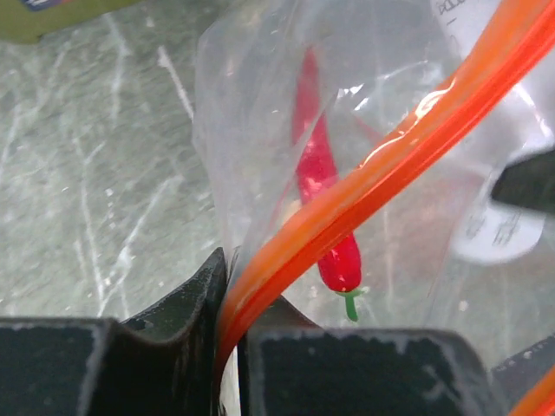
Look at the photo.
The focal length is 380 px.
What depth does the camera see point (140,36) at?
34.3 centimeters
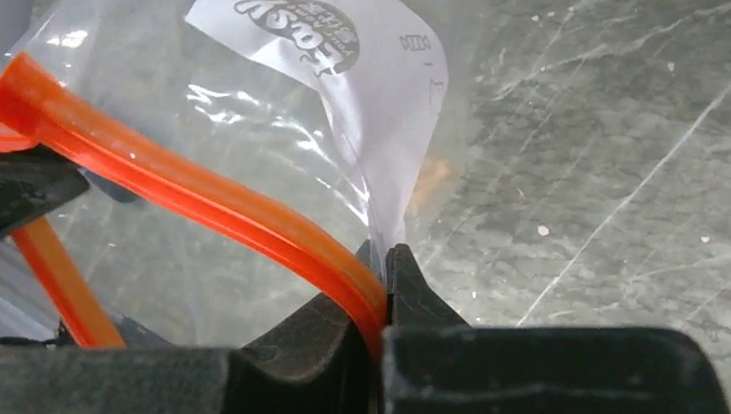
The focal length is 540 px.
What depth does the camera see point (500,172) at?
37.4 centimeters
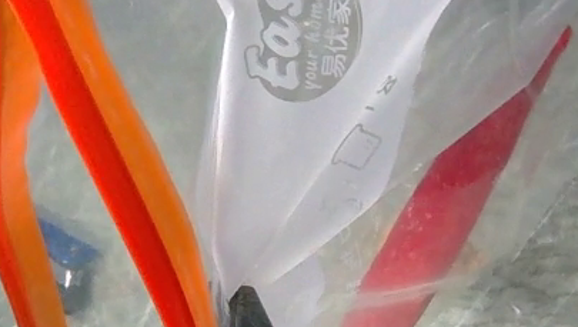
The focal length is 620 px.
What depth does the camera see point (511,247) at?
35.1 centimeters
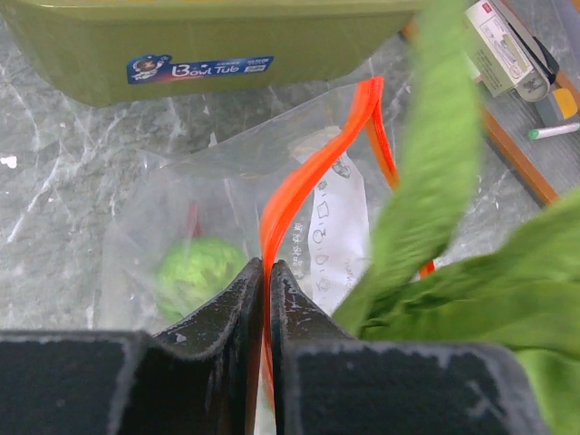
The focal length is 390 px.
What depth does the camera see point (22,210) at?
32.6 centimeters
